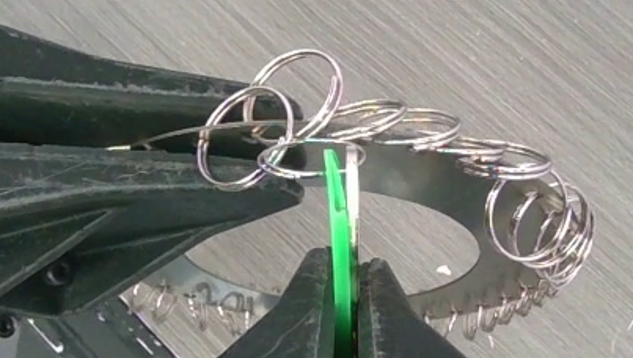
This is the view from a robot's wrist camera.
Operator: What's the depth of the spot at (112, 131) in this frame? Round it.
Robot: In this image, the depth of the spot at (112, 131) is roughly 6 inches.
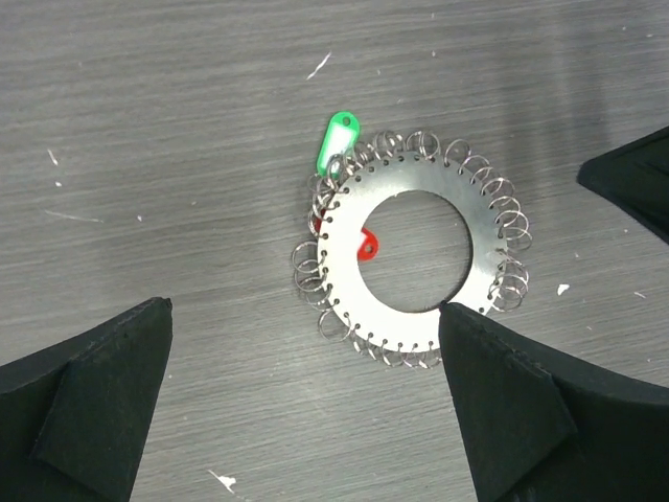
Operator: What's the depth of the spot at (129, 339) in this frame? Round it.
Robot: In this image, the depth of the spot at (129, 339) is roughly 4 inches.
